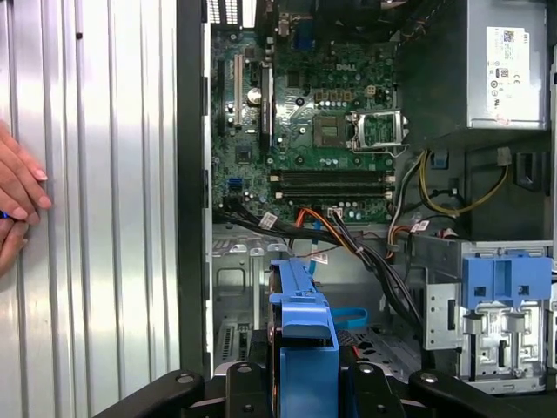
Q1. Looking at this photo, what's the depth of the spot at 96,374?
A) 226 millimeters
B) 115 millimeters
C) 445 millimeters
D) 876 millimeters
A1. C

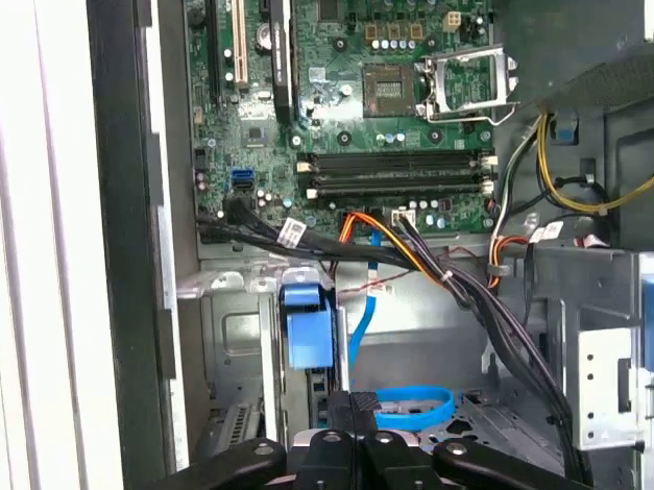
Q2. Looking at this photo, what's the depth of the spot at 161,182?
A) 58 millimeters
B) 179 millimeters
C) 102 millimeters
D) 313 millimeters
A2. B

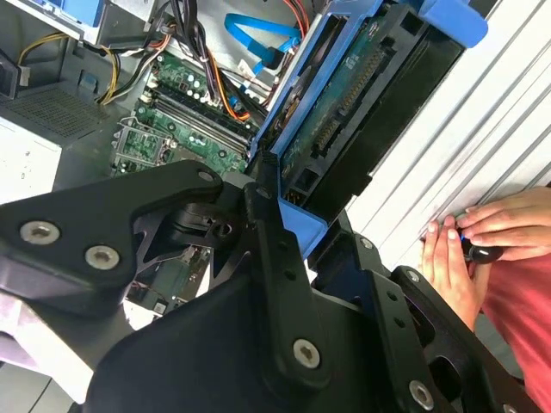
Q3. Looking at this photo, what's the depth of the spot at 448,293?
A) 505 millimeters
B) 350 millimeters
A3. A

